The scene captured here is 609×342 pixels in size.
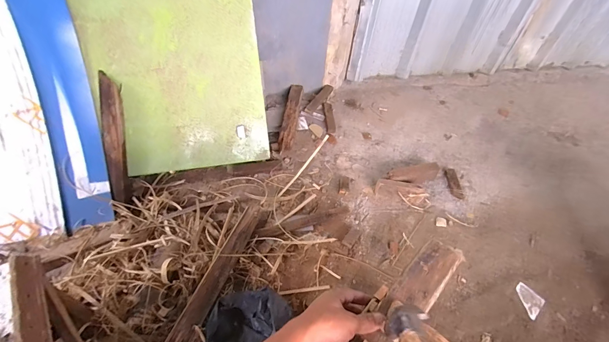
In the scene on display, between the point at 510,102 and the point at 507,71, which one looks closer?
the point at 510,102

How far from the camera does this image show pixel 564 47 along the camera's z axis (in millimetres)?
1531

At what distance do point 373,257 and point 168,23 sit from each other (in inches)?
35.74

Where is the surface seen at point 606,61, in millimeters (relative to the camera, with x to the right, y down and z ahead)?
(1677, -610, 1649)

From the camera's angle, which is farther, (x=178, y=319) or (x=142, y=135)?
(x=142, y=135)

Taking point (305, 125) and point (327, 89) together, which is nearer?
point (305, 125)

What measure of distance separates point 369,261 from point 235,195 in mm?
463

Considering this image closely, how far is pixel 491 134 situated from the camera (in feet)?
4.150

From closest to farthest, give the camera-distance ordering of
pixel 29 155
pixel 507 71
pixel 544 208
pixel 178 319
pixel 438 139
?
pixel 178 319, pixel 29 155, pixel 544 208, pixel 438 139, pixel 507 71

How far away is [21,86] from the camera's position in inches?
30.90

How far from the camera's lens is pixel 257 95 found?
0.943 metres

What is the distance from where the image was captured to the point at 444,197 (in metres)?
1.049

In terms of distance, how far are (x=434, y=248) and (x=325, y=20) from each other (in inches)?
38.42

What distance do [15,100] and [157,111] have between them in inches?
13.60

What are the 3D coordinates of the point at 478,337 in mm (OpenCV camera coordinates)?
(439, 421, 750)

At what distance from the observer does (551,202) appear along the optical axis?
1035 mm

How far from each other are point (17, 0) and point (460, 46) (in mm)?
1602

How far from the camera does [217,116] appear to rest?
3.069ft

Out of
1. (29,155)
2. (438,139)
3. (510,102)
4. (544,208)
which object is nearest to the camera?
(29,155)

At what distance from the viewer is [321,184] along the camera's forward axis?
103.2cm

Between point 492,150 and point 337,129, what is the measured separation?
0.631m

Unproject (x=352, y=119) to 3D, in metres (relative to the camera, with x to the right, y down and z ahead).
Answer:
(0.205, -0.224, 1.280)

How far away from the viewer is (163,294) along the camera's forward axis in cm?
68.8
